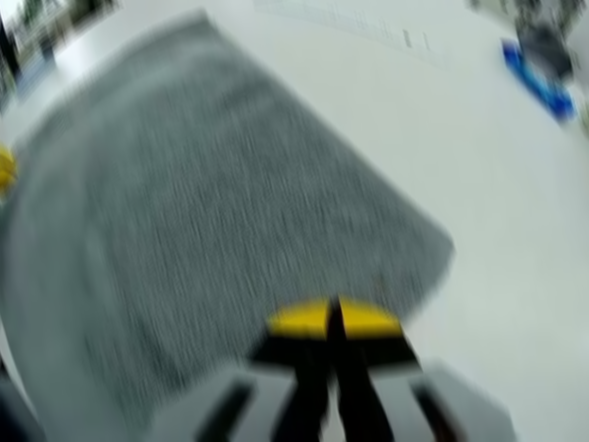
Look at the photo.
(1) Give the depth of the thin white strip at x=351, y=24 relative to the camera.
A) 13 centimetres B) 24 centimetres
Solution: B)
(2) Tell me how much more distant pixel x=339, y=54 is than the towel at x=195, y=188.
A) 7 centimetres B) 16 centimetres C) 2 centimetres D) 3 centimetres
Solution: A)
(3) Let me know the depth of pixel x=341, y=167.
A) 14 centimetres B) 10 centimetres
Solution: A)
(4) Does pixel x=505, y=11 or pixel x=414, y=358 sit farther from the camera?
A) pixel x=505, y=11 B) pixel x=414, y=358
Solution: A)
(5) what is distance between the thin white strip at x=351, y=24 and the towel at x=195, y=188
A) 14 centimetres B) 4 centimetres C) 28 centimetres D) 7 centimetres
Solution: C)
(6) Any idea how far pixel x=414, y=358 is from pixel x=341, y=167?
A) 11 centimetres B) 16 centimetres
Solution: A)
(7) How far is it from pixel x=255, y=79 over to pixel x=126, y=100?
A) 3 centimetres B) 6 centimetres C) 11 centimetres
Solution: C)
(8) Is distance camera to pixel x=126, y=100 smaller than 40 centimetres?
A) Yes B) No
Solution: A)
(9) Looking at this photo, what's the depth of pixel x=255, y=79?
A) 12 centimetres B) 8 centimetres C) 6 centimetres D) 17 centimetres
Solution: D)
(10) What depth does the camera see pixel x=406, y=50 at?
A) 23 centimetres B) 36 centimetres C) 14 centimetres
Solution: A)
